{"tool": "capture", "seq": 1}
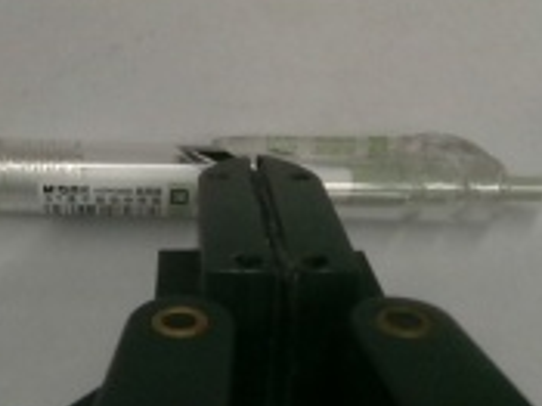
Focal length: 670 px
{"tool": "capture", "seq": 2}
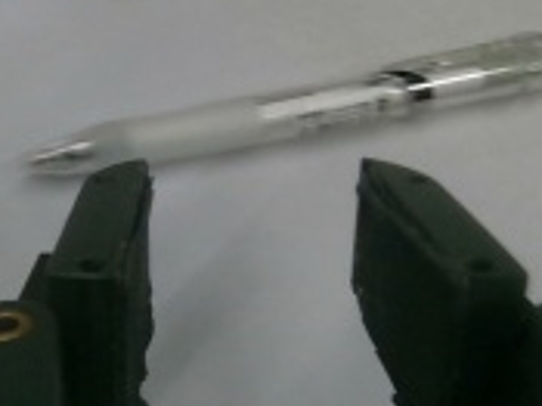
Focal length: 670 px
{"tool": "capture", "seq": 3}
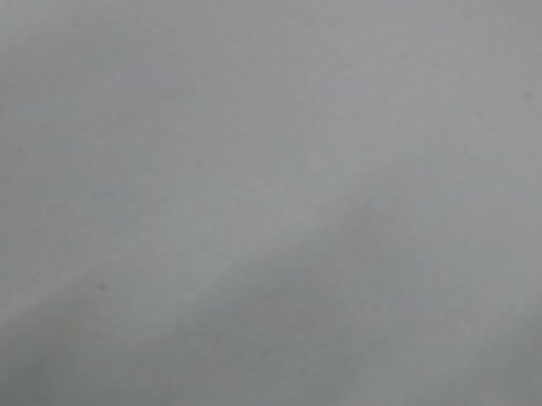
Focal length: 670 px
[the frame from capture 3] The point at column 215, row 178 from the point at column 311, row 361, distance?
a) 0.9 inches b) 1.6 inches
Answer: b
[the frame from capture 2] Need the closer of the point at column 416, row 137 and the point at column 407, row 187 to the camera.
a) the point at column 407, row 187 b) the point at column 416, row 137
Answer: a
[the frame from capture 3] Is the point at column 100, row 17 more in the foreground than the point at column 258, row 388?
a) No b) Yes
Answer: a
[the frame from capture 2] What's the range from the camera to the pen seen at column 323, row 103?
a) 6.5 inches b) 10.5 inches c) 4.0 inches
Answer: a
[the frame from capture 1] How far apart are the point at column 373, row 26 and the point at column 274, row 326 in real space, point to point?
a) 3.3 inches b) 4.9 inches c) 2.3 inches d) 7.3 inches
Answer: a
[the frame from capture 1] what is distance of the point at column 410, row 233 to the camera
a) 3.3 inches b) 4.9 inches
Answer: b
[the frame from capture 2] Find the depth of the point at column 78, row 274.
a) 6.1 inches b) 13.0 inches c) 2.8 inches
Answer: c
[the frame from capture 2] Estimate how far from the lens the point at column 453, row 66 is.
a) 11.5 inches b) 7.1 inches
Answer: b
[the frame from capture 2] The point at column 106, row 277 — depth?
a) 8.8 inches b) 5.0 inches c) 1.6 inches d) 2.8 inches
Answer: d
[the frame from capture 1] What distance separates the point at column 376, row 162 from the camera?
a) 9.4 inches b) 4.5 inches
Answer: b
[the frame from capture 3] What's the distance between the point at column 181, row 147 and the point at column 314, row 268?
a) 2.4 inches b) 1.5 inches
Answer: b
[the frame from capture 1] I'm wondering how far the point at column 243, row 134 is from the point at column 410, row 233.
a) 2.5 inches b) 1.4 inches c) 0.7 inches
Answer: b
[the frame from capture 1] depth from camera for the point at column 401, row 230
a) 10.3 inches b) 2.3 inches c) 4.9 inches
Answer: c
